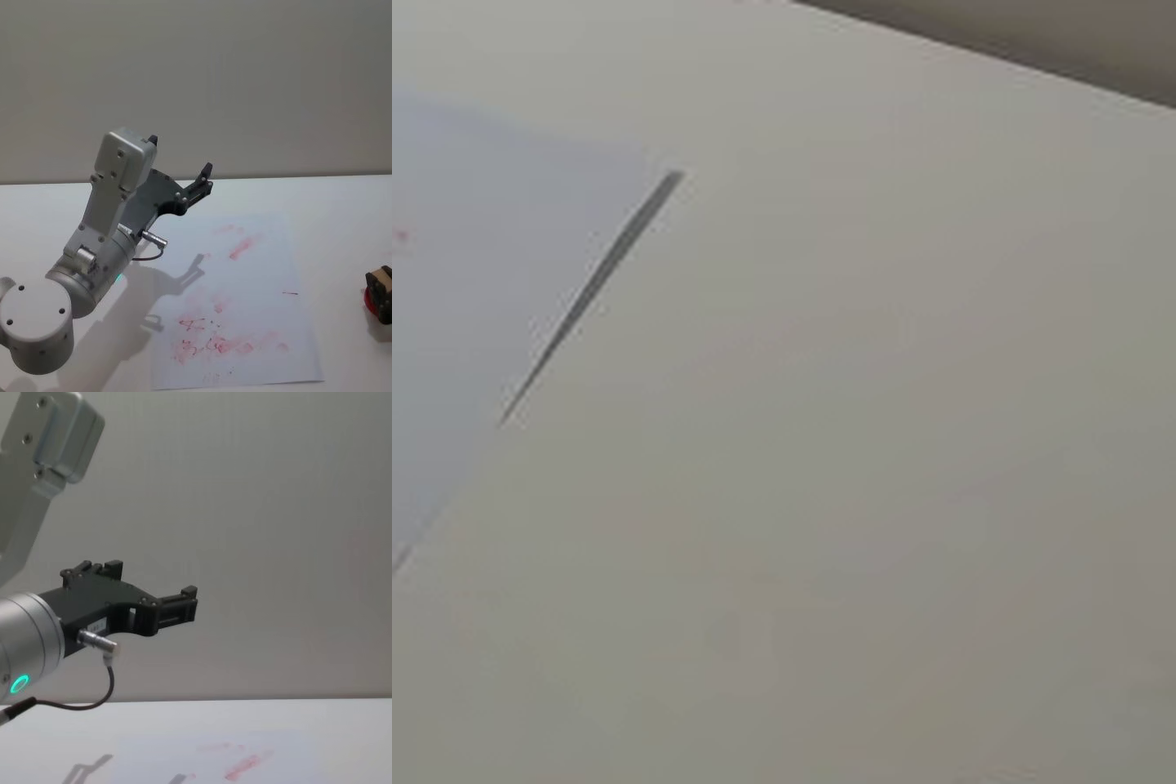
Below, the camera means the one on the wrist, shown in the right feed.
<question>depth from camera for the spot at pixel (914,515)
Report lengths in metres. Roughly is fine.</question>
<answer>Maybe 0.26 m.</answer>
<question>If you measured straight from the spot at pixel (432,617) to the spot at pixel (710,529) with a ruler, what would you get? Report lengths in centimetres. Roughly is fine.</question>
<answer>My estimate is 5 cm.</answer>
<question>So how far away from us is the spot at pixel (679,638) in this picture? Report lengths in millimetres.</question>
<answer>It's 233 mm away.</answer>
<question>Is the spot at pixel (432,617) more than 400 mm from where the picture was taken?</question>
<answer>Nope.</answer>
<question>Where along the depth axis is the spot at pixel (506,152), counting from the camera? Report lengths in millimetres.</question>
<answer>That's 328 mm.</answer>
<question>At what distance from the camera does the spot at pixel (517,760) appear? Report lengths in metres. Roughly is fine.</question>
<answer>The camera is 0.21 m from the spot at pixel (517,760).</answer>
